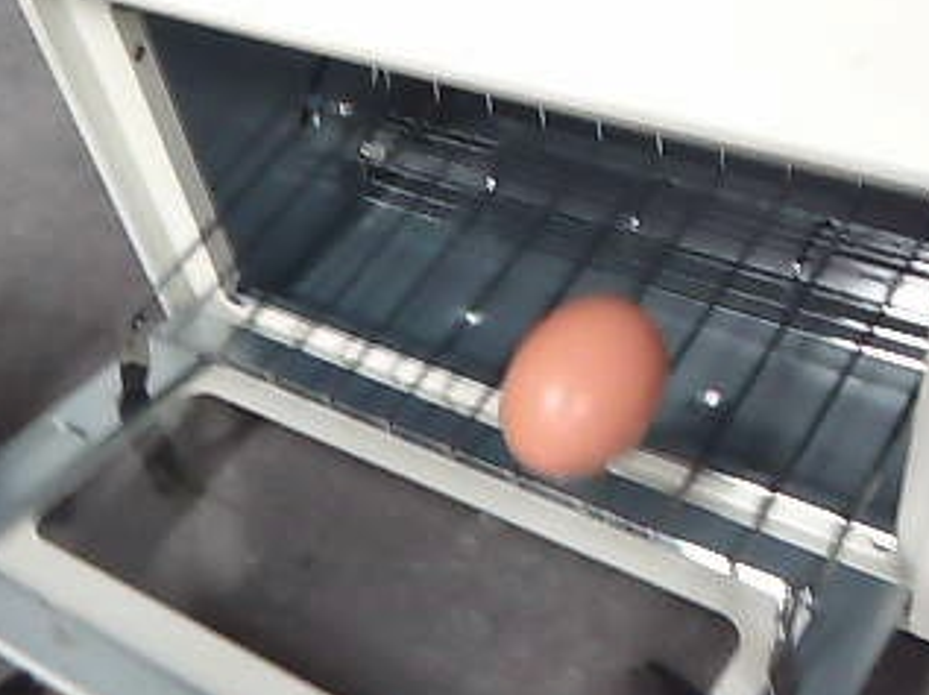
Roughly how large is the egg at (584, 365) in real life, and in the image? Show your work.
Actual size ≈ 5.2 cm
Edge pixels: (584, 297), (584, 476)
Size in pixels = 476 - 297 = 179 px
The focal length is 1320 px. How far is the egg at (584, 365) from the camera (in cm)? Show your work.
Distance = focal length · actual size / size in pixels = 1320 · 5.2 / 179 = 38.3 cm
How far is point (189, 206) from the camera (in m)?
0.48
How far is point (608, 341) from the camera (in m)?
0.38
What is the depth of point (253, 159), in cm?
51.2
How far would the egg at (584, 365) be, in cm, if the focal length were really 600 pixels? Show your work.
Distance = focal length · actual size / size in pixels = 600 · 5.2 / 179 = 17.4 cm
